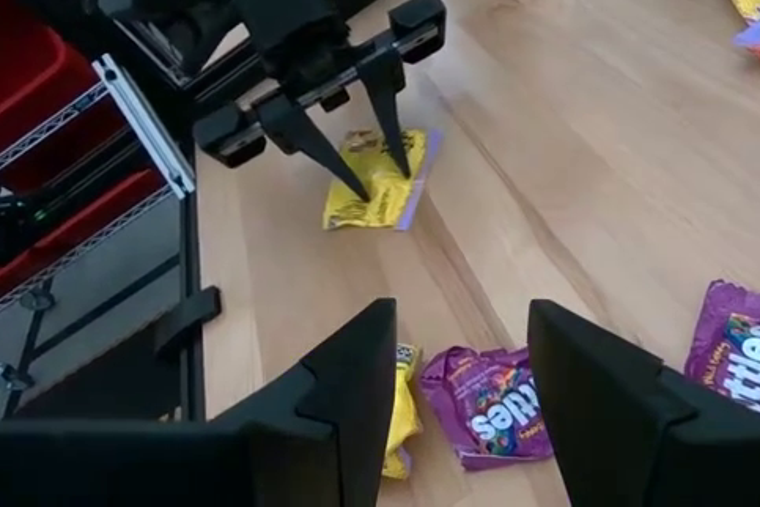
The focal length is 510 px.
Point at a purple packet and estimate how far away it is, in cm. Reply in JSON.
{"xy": [475, 383], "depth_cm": 22.5}
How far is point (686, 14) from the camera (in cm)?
31.6
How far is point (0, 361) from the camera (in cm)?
213.0
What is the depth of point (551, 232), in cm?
27.1
